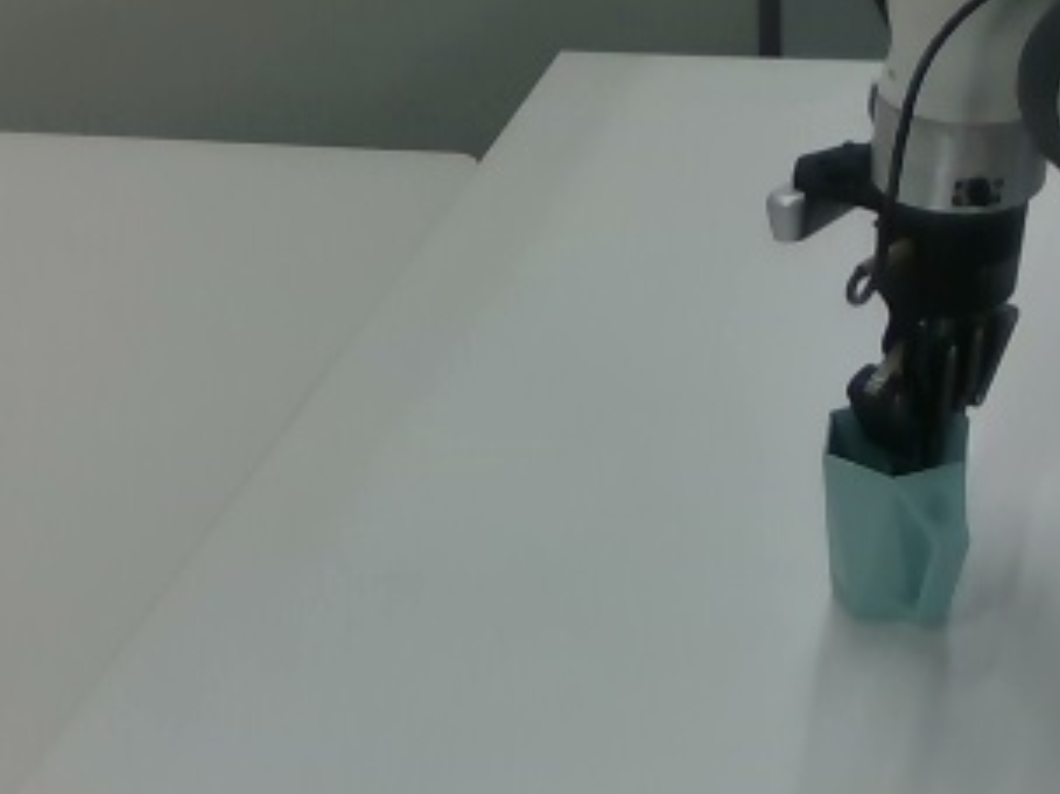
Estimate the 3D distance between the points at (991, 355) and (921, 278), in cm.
10.7
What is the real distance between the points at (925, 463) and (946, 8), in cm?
26.6
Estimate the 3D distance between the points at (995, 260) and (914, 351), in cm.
6.2
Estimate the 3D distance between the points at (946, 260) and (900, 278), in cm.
2.8
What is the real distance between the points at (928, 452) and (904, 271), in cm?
11.8
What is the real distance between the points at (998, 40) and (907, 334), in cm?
16.7
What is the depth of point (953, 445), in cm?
119.2
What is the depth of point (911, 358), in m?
1.120
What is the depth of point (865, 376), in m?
1.114
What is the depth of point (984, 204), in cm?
105.6
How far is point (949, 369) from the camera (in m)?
1.136
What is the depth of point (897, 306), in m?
1.112
